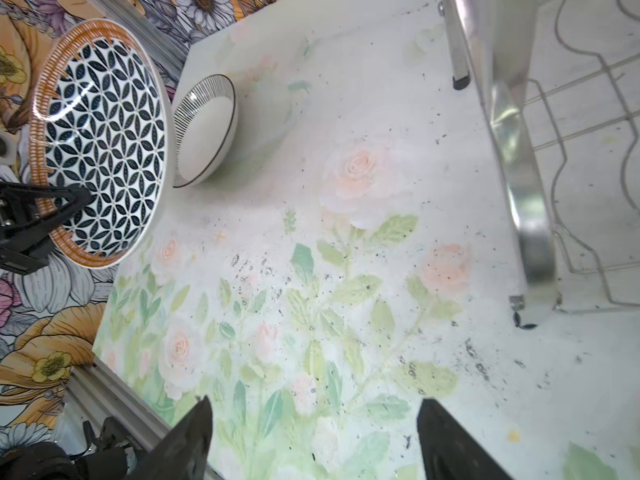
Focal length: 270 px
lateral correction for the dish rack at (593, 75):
right
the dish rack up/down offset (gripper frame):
up by 11.2 centimetres
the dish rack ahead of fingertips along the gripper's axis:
19.7 centimetres
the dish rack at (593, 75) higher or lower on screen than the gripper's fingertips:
higher
